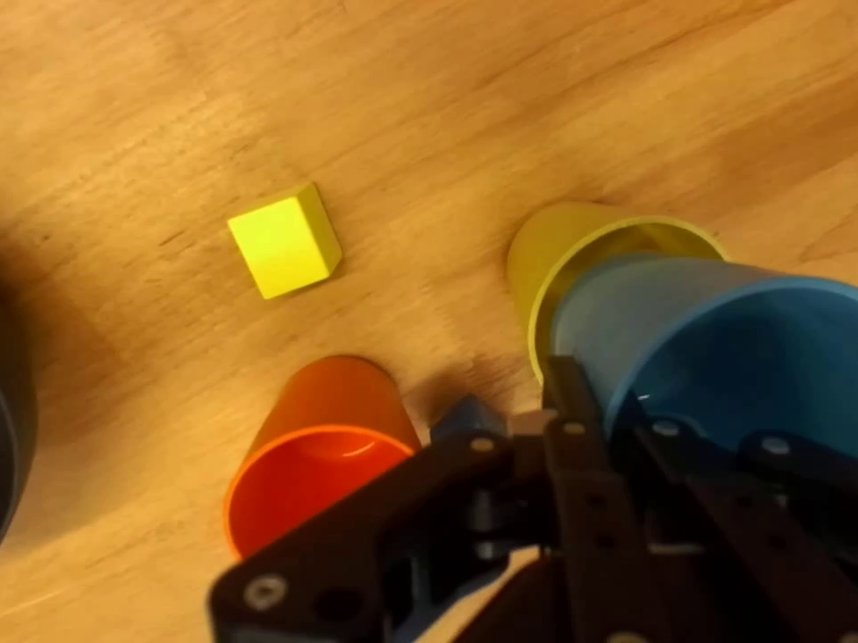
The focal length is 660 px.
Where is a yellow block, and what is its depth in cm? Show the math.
Location: (283, 233)
Endpoints: (271, 204), (305, 285)
Span in the image = √((305 − 271)² + (285 − 204)²) = 88 px
Actual span ≈ 3.4 cm
Depth = focal length × actual span ÷ span in the image = 660 × 3.4 ÷ 88 = 25.5 cm
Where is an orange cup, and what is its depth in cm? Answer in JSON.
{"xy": [280, 485], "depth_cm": 27.6}
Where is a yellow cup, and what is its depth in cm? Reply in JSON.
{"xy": [574, 235], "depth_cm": 21.9}
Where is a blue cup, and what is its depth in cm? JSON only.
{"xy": [748, 349], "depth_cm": 19.5}
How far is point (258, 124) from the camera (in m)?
0.261
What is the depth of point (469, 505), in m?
0.115
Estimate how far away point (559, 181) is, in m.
0.288
